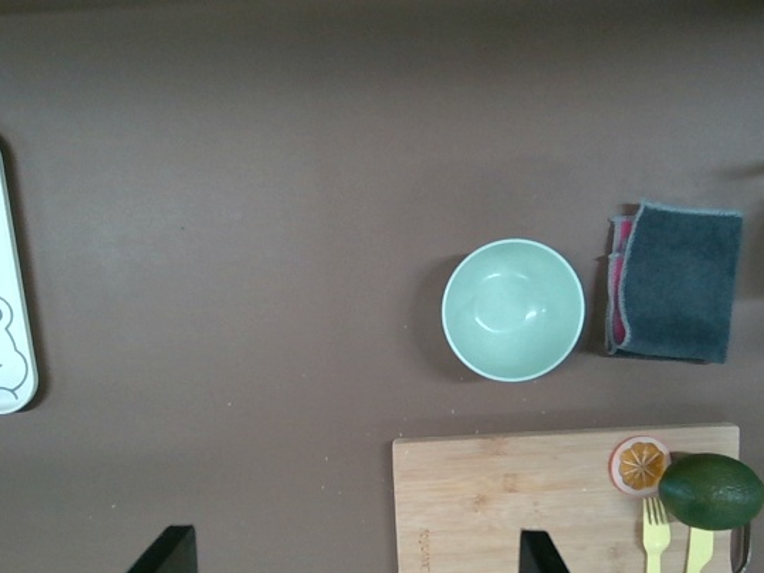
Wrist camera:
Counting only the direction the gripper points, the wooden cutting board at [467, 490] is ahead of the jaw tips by 34.5 cm.
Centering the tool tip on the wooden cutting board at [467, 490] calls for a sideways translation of 7.9 cm right.
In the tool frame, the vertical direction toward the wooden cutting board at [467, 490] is down.
